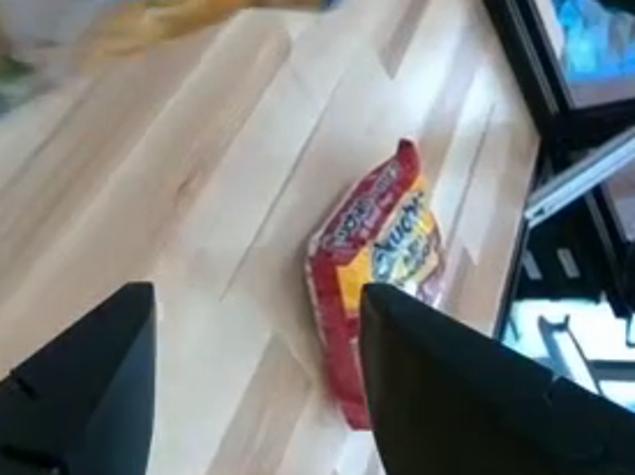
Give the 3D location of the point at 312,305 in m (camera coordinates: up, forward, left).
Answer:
(-0.039, 0.438, 0.005)

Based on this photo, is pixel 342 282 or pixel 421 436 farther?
pixel 342 282

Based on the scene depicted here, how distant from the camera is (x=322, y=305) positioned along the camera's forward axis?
407 millimetres

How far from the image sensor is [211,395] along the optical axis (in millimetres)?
357

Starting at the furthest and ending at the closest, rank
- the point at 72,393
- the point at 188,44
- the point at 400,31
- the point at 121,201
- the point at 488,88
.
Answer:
the point at 488,88
the point at 400,31
the point at 188,44
the point at 121,201
the point at 72,393

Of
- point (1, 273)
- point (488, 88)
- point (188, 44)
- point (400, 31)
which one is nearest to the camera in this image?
point (1, 273)

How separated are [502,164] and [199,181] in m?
0.437

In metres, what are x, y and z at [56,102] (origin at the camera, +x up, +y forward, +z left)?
(0.055, 0.292, 0.107)

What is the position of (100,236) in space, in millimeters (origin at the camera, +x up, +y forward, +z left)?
(0, 306, 92)

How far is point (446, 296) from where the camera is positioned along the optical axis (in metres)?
0.595

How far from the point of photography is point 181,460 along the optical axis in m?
0.335

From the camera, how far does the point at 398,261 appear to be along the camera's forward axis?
1.431 ft

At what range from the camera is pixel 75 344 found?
8.1cm

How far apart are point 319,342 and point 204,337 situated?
0.101 metres

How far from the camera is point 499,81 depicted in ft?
2.483

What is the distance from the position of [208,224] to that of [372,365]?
272 millimetres

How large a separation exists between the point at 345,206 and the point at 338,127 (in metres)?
0.062

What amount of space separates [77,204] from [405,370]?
234 millimetres

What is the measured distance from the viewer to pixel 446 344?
8.8 centimetres

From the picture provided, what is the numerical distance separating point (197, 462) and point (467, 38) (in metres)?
0.490

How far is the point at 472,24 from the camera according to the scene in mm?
713

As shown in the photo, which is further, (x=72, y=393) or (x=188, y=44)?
(x=188, y=44)

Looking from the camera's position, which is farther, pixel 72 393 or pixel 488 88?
pixel 488 88
